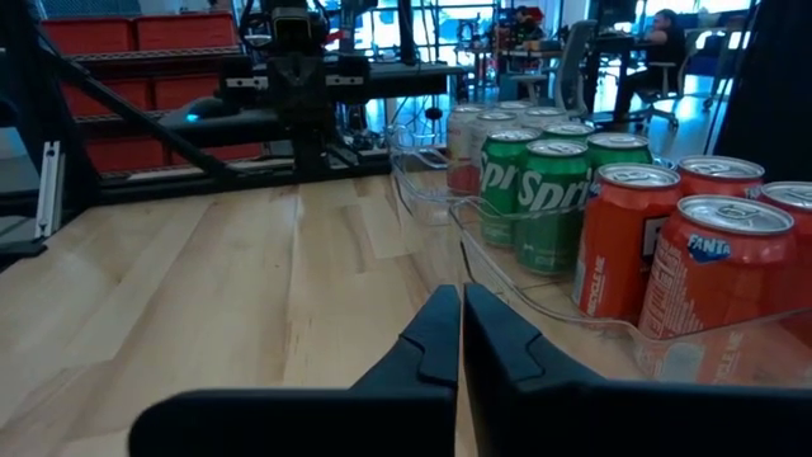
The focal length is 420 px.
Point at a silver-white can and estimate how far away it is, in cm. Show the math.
Position in the image: (463, 113)
Opposite edges: (451, 160), (469, 104)
Apparent size = √((469 − 451)² + (160 − 104)²) = 59 px
Real size ≈ 8.2 cm
Depth = focal length × real size ÷ apparent size = 420 × 8.2 ÷ 59 = 58.4 cm
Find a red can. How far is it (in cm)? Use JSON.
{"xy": [723, 267], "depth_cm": 22.7}
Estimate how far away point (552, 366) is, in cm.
6.4
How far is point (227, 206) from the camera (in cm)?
64.8
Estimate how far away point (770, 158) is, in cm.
126.8
